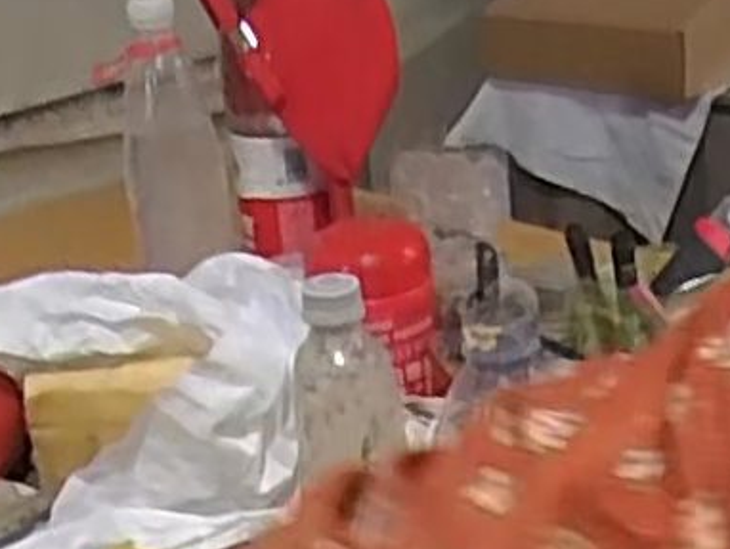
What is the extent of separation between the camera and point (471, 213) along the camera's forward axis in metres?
1.073

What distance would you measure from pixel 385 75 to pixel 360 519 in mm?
678

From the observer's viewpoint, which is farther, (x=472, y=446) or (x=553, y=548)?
(x=472, y=446)

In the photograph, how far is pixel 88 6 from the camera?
57.30 inches

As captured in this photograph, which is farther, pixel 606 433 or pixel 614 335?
pixel 614 335

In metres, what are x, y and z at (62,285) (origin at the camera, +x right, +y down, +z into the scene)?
(-0.181, 0.007, 0.800)

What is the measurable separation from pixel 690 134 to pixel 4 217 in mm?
740

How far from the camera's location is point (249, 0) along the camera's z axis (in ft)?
3.148

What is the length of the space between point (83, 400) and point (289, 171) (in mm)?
281

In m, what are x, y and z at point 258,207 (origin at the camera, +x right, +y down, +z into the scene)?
(-0.080, -0.050, 1.010)

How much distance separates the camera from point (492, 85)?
1.614m

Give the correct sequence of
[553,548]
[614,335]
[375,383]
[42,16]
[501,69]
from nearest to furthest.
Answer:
[553,548] → [375,383] → [614,335] → [42,16] → [501,69]

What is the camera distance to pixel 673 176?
155.0 centimetres

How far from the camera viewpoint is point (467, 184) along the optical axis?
1.058 metres

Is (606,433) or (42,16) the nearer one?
(606,433)

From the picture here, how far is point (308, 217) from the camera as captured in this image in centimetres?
100.9

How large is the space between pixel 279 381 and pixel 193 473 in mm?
68

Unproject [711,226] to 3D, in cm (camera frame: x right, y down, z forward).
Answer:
(22.0, -3.1, 86.4)

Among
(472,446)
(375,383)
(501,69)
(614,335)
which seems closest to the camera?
(472,446)

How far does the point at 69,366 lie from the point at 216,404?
130mm

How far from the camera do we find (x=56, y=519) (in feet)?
2.430

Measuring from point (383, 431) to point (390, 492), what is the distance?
1.191 ft

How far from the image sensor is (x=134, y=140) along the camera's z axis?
3.005 ft
